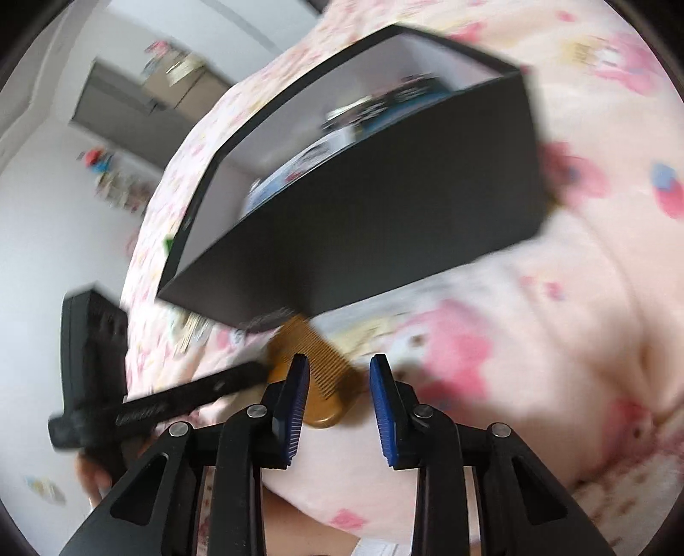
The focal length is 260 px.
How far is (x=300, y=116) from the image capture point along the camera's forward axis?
0.27m

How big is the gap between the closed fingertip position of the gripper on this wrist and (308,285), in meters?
0.07

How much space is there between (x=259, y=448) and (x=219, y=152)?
376mm

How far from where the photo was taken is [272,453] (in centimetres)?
6.6

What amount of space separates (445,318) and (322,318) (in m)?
0.10

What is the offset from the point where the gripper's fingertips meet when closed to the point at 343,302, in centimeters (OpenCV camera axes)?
(0.2, -3.0, 6.8)

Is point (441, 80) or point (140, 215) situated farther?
point (140, 215)

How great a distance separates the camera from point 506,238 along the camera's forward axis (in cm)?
13.5

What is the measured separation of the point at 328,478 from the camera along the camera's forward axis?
0.14 meters

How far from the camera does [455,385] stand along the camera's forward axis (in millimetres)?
125

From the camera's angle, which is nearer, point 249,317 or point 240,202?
point 249,317

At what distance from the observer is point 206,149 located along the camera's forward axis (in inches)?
28.38

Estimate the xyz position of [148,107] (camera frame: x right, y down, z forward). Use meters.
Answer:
(-1.762, -1.710, 1.484)

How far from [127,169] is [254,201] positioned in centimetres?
282.5

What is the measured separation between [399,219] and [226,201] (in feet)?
0.86

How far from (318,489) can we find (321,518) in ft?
0.08

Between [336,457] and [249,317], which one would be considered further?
[249,317]

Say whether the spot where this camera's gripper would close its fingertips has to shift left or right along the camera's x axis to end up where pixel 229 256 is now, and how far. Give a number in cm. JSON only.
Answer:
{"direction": "left", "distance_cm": 7.0}

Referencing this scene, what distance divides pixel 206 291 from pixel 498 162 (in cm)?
21.1

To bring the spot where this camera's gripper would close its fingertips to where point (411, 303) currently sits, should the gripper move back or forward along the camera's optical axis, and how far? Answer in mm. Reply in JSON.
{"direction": "forward", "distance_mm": 34}

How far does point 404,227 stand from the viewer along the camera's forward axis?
0.442 ft

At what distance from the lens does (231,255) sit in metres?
0.15

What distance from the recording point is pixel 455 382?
0.411 feet

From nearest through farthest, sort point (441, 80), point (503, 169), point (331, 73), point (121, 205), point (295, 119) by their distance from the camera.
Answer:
point (503, 169) → point (441, 80) → point (331, 73) → point (295, 119) → point (121, 205)

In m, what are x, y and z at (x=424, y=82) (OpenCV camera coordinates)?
(0.085, -0.212, 0.192)

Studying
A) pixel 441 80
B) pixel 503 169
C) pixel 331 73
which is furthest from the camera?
pixel 331 73

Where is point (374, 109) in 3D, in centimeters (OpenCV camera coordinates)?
(3.5, -18.5, 21.7)
